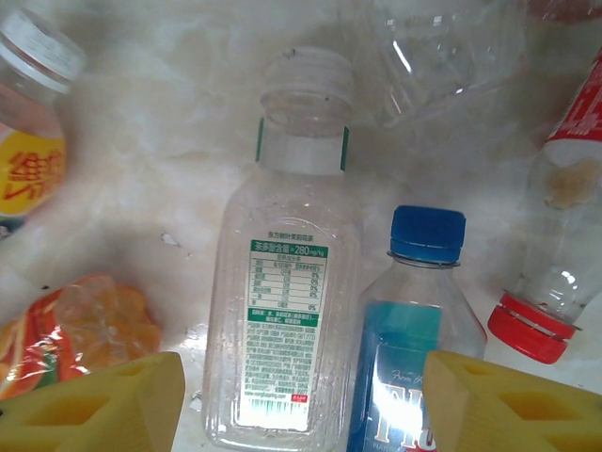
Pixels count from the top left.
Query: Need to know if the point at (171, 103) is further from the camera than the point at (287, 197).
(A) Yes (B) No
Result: A
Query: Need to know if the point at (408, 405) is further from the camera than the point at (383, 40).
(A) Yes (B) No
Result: B
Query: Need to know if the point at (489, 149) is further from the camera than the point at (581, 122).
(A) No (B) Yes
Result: B
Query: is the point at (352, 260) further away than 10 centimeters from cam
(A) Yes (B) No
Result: A
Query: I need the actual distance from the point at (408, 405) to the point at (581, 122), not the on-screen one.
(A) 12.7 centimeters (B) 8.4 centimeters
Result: A
